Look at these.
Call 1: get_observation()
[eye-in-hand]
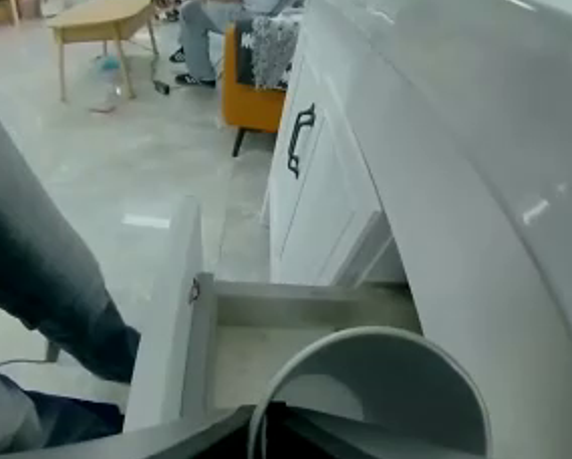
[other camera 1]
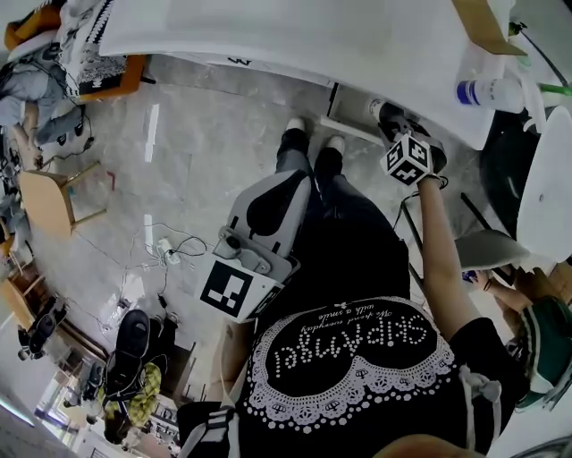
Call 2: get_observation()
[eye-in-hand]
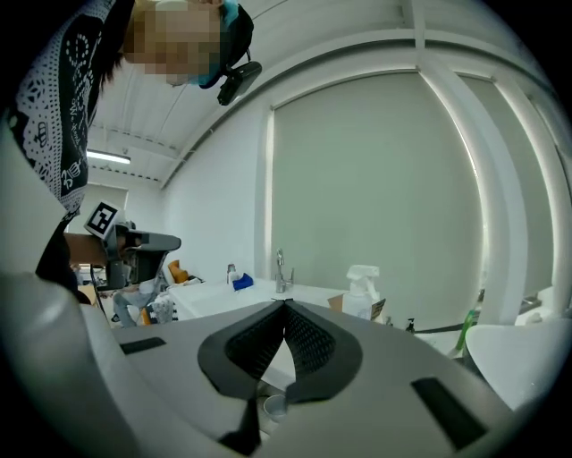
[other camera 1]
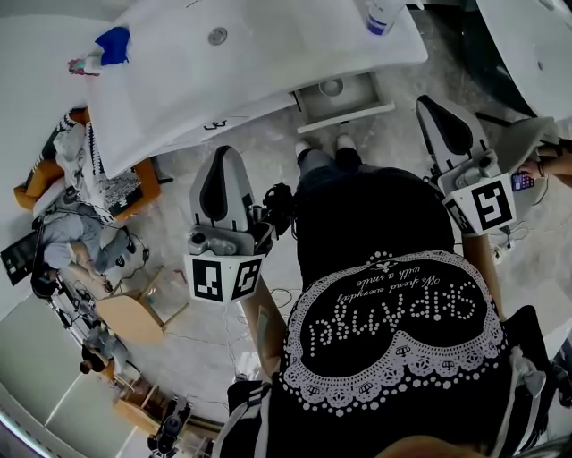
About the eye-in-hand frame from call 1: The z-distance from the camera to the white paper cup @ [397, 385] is eleven centimetres.
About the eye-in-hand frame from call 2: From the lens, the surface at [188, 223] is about one hundred seventy-one centimetres away.
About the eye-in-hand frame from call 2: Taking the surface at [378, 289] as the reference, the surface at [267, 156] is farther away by forty-five centimetres.
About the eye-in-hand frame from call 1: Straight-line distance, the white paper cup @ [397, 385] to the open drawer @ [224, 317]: nineteen centimetres.
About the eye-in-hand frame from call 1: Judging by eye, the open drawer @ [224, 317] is twenty-seven centimetres from the camera.
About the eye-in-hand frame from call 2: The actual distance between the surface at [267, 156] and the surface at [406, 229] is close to one hundred twenty-two centimetres.
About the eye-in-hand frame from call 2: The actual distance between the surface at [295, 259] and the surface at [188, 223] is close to one hundred seventy centimetres.
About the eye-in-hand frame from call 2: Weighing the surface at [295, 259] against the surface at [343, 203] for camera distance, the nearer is the surface at [343, 203].
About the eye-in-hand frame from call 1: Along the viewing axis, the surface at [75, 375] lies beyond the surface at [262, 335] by thirty-three centimetres.
